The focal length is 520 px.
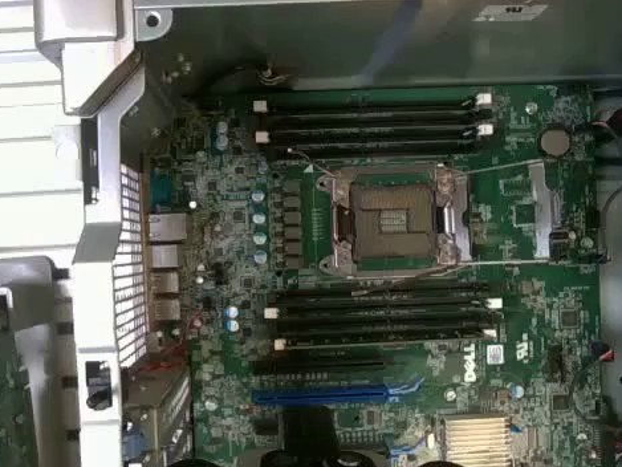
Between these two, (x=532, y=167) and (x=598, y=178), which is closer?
(x=532, y=167)

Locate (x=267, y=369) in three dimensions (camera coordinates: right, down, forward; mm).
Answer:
(-30, 92, 348)

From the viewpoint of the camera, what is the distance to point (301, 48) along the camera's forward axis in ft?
0.976

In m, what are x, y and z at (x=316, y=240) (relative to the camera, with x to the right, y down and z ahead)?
(0.003, 0.005, 0.357)

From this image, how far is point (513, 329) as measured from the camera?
1.202 feet

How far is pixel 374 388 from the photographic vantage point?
1.156ft

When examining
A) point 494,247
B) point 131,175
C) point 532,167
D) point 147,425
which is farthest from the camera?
point 494,247

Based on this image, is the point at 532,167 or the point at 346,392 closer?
the point at 532,167

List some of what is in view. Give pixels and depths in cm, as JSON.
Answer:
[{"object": "motherboard", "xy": [240, 203], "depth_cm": 35.4}]

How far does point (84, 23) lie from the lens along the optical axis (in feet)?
0.665

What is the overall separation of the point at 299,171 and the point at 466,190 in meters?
0.112

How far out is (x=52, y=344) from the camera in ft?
1.170

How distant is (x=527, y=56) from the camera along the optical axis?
1.066ft

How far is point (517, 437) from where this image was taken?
363mm

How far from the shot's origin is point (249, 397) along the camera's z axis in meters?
0.350

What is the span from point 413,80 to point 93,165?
8.78 inches

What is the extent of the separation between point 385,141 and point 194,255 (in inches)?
5.92

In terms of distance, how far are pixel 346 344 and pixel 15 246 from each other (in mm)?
247
